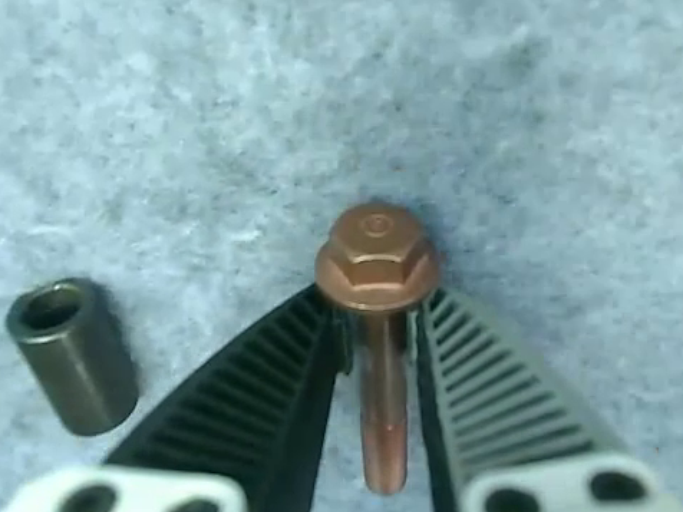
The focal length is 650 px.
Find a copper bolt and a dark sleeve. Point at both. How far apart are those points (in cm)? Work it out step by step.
Copper bolt: at (379, 280), depth ≈ 10.1 cm
Dark sleeve: at (72, 352), depth ≈ 12.9 cm
Gap in the image plane ≈ 6.4 cm
Depth gap = 12.9 − 10.1 = 2.8 cm
Straight-line distance = √(gap in the image plane² + depth gap²) = √(6.4² + 2.8²) = 7.0 cm
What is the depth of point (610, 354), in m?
0.130
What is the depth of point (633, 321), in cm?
12.4
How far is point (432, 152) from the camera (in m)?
0.107
